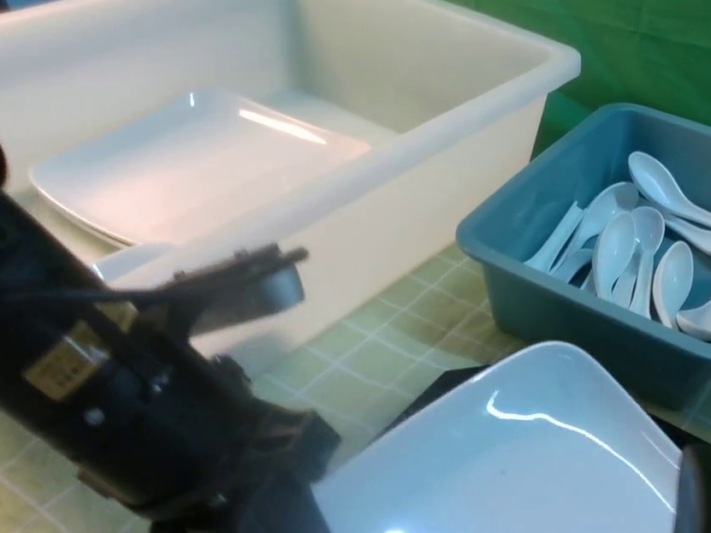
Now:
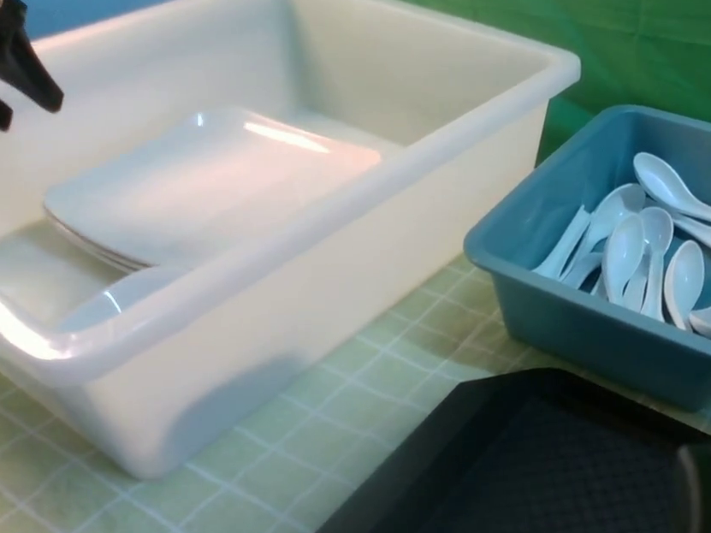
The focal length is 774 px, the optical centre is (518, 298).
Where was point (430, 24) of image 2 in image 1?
[432, 12]
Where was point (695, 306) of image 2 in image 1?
[682, 306]
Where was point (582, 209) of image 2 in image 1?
[575, 204]
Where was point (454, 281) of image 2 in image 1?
[444, 270]
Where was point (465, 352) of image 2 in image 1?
[452, 342]
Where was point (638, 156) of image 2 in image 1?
[633, 154]
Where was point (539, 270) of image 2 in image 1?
[530, 263]
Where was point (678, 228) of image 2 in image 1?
[669, 228]
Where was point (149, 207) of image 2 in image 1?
[139, 181]
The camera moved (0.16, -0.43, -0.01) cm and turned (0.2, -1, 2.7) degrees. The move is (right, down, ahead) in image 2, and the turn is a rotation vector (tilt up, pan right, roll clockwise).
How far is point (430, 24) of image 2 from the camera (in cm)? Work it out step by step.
Same point in image 1: (432, 12)
Lens distortion: small
Corrected for the turn = (432, 12) rotated by (-0.2, 1, -2.7) degrees = (432, 20)
Shift in y = 20 − 24 = -4 px, too small to triangulate
Estimated depth ≈ 75.1 cm
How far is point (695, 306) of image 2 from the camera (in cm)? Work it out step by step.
Same point in image 1: (682, 306)
Lens distortion: small
Corrected for the turn = (682, 306) rotated by (-0.2, 1, -2.7) degrees = (696, 301)
Shift in y = 301 − 306 = -5 px, too small to triangulate
Estimated depth ≈ 64.7 cm
